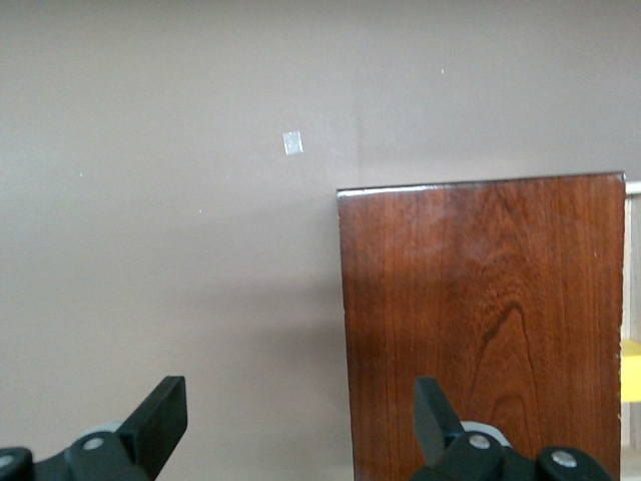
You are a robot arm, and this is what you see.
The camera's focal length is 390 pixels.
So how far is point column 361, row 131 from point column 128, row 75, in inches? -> 13.4 in
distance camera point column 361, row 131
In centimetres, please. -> 54.8 cm
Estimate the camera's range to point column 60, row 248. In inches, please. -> 22.9 in
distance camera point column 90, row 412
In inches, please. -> 23.9 in
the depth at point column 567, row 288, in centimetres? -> 35.3 cm
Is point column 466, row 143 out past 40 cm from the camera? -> Yes
